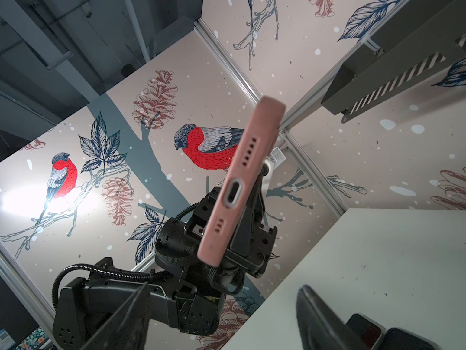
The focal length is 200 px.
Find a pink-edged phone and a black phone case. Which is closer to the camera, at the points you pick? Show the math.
Pink-edged phone: pixel (260, 134), depth ≈ 7.6 cm
Black phone case: pixel (401, 348), depth ≈ 34.2 cm
Comparison: 7.6 < 34.2
Answer: pink-edged phone
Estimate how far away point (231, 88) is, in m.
0.857
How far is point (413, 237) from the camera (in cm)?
49.7
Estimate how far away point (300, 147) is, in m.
0.840
